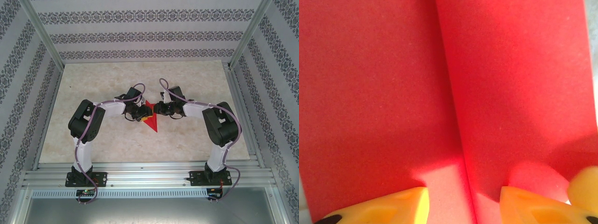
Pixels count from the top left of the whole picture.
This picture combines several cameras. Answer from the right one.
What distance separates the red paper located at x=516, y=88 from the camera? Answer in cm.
From where the picture was taken, the red paper located at x=516, y=88 is about 8.2 centimeters away.

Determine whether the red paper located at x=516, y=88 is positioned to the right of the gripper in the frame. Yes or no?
Yes

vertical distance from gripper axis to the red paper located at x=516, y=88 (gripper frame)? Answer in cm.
In the tool frame, the up-or-down offset from the tool line to the red paper located at x=516, y=88 is 4.8 centimeters up.

